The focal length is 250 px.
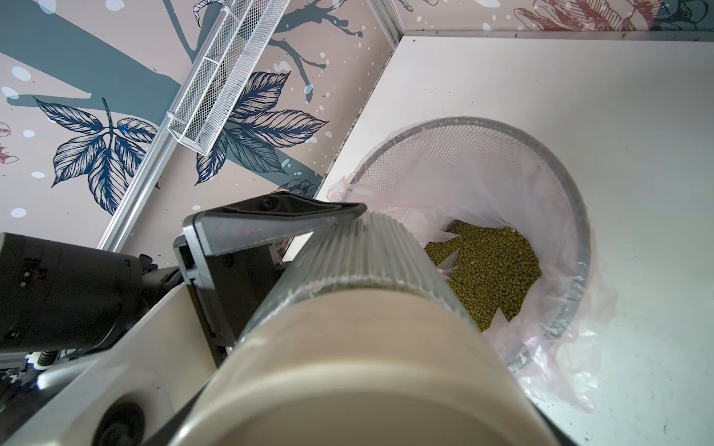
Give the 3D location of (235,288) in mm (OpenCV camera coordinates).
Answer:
(-66, 34, 135)

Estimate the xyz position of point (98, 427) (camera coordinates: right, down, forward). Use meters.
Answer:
(-0.076, 0.057, 0.073)

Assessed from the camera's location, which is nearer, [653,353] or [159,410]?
[159,410]

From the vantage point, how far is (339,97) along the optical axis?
0.740m

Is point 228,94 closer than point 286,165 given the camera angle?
Yes

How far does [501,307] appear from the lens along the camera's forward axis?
14.92 inches

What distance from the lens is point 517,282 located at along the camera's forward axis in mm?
384

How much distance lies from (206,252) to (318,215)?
0.059 m

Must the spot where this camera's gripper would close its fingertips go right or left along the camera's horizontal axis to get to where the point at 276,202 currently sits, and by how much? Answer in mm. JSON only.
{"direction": "left", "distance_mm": 45}

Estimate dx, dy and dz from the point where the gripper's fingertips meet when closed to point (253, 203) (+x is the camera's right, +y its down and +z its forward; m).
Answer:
(-0.058, -0.059, 0.041)

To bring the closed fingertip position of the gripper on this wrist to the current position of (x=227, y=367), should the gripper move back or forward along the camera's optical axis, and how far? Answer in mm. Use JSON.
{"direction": "back", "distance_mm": 31}

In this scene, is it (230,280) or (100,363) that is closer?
(100,363)

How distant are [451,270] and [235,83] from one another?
1.695 ft

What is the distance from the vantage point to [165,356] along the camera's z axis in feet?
0.337

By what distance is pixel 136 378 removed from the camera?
0.085 m

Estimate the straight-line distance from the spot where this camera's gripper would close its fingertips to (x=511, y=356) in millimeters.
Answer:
145

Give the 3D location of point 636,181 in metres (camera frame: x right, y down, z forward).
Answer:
(0.407, -0.053, 0.364)

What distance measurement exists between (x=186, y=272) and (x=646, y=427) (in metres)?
0.517

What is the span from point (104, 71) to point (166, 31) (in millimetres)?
121

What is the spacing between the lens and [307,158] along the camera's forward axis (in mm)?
752

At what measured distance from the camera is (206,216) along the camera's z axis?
12.0 cm

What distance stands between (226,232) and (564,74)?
60.9 centimetres

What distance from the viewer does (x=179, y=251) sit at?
0.435ft

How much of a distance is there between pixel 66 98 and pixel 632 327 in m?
0.900

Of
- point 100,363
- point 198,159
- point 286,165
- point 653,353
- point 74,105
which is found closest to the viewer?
point 100,363

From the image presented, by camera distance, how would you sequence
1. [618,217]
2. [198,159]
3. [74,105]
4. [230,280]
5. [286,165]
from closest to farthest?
[230,280], [618,217], [74,105], [198,159], [286,165]

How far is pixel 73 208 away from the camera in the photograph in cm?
46.4
